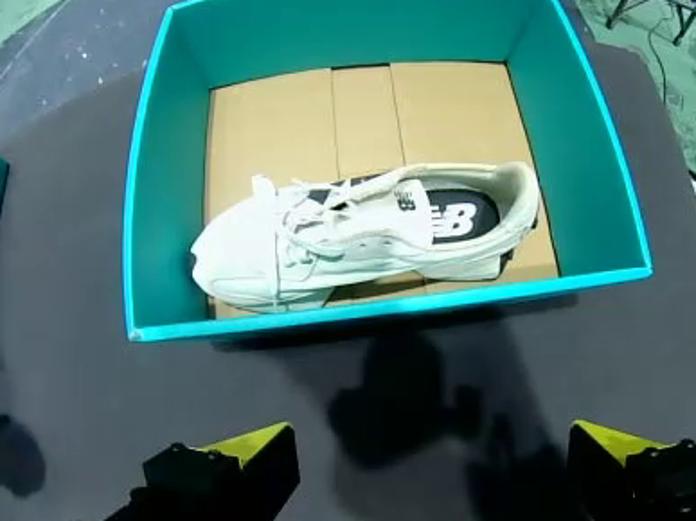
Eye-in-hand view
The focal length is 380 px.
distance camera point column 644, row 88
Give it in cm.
40.0 cm
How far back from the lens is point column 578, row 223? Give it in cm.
30.0 cm
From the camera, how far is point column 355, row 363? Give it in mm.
343 mm
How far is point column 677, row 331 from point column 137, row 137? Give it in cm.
59.0 cm
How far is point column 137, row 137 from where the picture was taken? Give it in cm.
24.8 cm
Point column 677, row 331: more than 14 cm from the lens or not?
Yes
